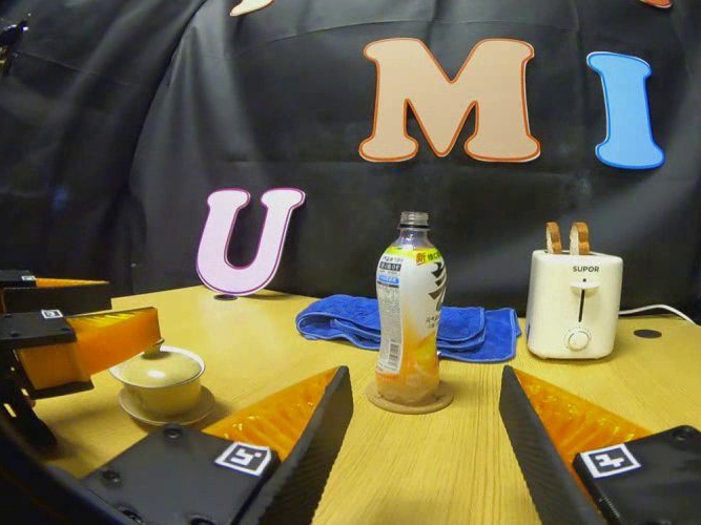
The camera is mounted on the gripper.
Question: Which is the closer of the two, the point at (529, 341) or the point at (170, 126)?
(a) the point at (170, 126) (b) the point at (529, 341)
Answer: (b) the point at (529, 341)

Question: Distance from the point at (650, 327) to the point at (170, 126)?
(a) 1268 mm (b) 583 mm
Answer: (a) 1268 mm

Question: what is distance of the point at (311, 228) to the camera
(a) 1414 mm (b) 762 mm
Answer: (b) 762 mm

Question: what is distance between the point at (321, 151) and the point at (311, 228)
(a) 198 mm (b) 112 mm
Answer: (a) 198 mm

Question: Can you tell me which is farther away, the point at (193, 294) or the point at (687, 344)?
(a) the point at (687, 344) (b) the point at (193, 294)
Answer: (b) the point at (193, 294)

Question: Camera-to-point at (321, 151) range?
(a) 153 mm (b) 331 mm (c) 718 mm
Answer: (c) 718 mm

Question: From this vantage point, how far off is the point at (650, 327)?
(a) 198 mm (b) 435 mm
Answer: (b) 435 mm

Question: How far is the point at (529, 341) located from the point at (687, 344)?
(a) 762 mm (b) 477 mm (c) 187 mm (d) 299 mm
Answer: (d) 299 mm

